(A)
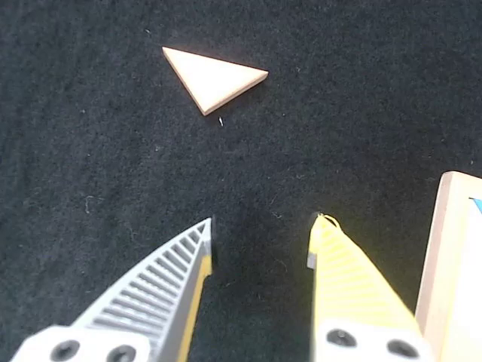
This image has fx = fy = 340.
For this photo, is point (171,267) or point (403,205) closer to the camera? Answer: Point (171,267)
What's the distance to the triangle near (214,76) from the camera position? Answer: 0.155 metres
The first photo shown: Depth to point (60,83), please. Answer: 0.160 metres
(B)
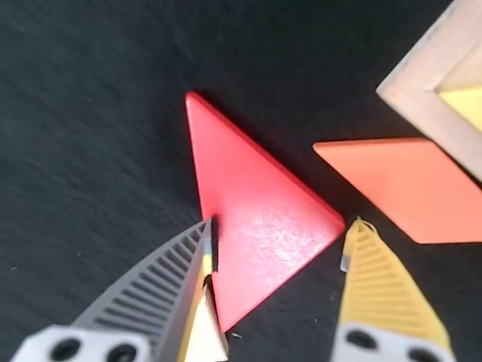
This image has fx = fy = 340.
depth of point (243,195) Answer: 0.117 metres
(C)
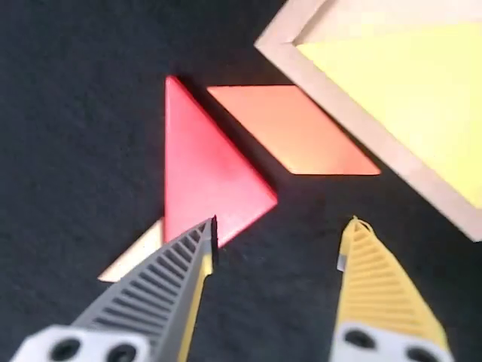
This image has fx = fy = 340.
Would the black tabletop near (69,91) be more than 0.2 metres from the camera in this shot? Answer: Nope
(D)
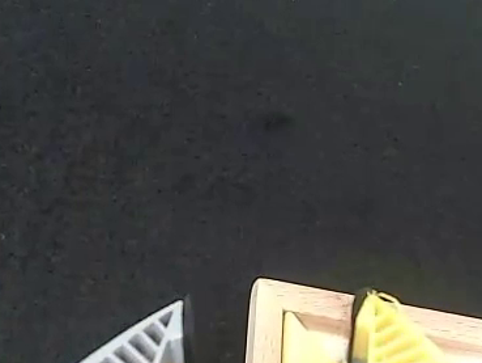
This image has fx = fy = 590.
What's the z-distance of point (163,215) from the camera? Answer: 0.209 metres
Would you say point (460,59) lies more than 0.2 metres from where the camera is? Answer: Yep
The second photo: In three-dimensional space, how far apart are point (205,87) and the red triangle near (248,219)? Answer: 0.047 metres
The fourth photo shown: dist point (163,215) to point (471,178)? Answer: 0.131 metres
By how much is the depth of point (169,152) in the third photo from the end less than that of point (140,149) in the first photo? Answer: 0.047 metres
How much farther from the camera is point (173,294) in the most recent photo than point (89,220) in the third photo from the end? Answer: 0.074 metres
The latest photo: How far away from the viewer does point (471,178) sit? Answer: 0.253 metres
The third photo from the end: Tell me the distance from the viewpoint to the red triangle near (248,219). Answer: 0.120 metres
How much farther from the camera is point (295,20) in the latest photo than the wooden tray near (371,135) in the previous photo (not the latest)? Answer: 0.134 metres
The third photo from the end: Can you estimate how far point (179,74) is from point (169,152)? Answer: 0.025 metres
